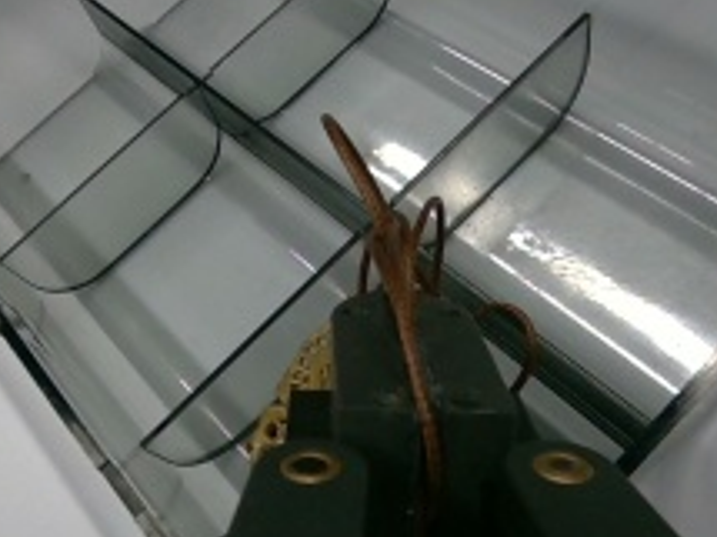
what depth is the spot at pixel (x=411, y=411) at
I need it in cm.
7.6
Need depth of the spot at pixel (x=51, y=125) from the camera. I need it in cm.
20.6
From where this photo was taken, how far away is the spot at pixel (x=65, y=128)? I need it in cm.
20.4
Need the farther of the spot at pixel (x=85, y=85) and the spot at pixel (x=548, y=15) from the camera.
spot at pixel (x=85, y=85)
